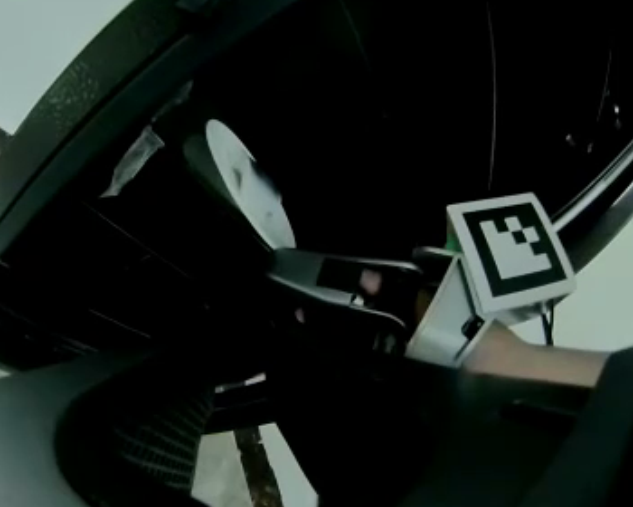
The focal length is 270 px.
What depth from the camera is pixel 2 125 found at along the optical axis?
9.78 inches

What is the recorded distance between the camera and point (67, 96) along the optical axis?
0.201 ft

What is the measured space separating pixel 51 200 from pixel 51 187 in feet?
0.043

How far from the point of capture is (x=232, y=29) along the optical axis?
71 mm

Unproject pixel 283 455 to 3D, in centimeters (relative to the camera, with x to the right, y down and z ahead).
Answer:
(-5.9, 54.3, 67.5)

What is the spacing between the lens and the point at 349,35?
29.1cm

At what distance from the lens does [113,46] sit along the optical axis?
57mm

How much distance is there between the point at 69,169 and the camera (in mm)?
84

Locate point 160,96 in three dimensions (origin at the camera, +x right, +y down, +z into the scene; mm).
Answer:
(-61, -64, 87)

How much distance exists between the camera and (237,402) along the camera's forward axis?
35.9 cm

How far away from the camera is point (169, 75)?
0.238 feet

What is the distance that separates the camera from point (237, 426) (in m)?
0.351

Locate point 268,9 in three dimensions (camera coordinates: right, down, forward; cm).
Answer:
(-1.2, -8.6, 7.3)
